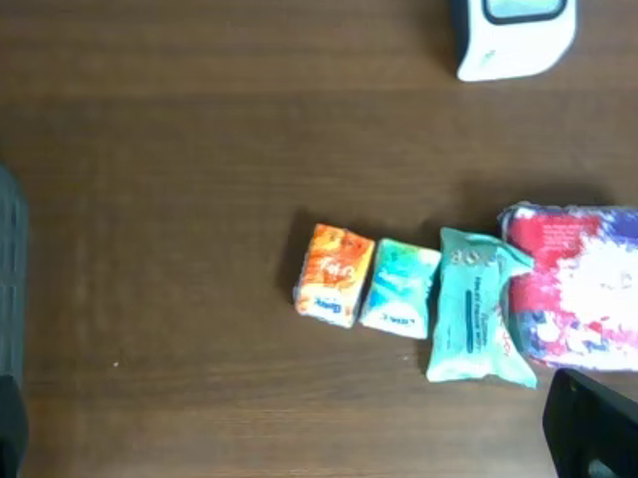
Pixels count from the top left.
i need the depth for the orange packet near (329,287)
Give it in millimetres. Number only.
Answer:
426
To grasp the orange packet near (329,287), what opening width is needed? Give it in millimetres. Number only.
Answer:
50
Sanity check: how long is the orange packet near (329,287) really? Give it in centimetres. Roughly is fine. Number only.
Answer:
8
